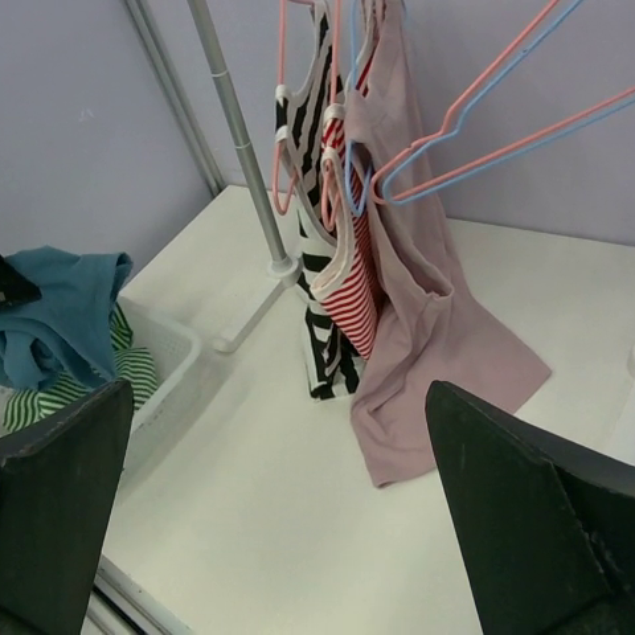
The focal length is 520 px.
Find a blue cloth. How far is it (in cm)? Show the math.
Location: (19, 349)
Edges: (36, 389), (50, 248)
Size in the image = √((50 - 36)² + (389 - 248)²) = 142 px
Real size ≈ 16.9 cm
Depth = focal length · real size / size in the image = 520 · 16.9 / 142 = 61.9 cm
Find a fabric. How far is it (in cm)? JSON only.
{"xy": [435, 334], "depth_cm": 64.1}
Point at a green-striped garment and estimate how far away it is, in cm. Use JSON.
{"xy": [28, 406], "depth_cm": 68.0}
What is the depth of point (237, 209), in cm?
107.0
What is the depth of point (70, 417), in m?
0.110
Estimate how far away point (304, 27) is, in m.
0.751
